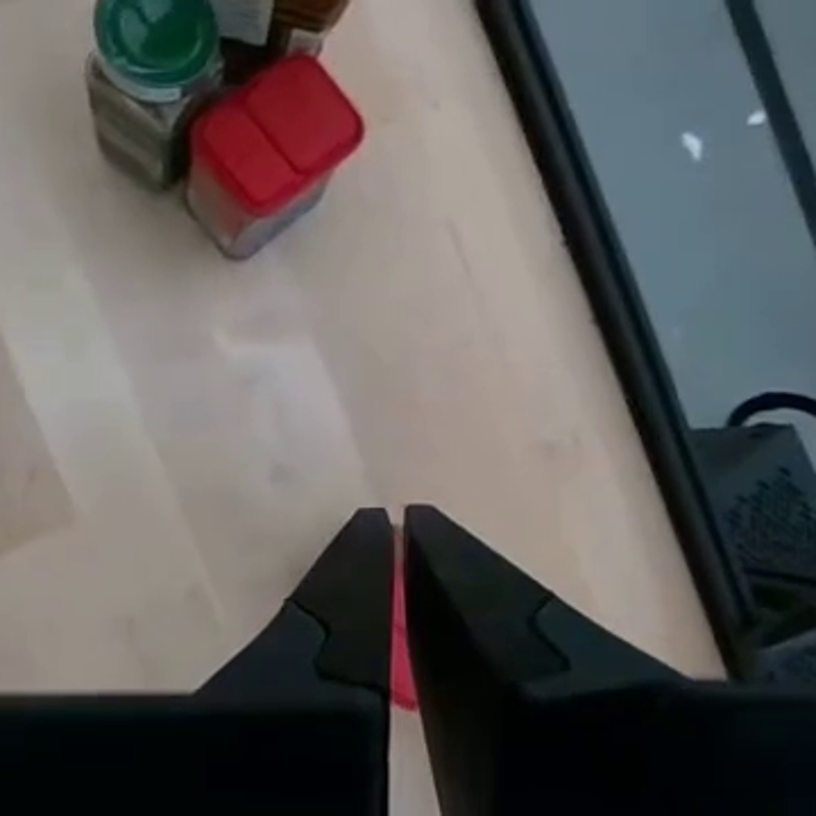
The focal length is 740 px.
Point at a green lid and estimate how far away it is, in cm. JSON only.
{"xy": [175, 46], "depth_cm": 26.1}
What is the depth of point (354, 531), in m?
0.10
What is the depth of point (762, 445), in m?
0.76
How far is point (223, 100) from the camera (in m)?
0.29
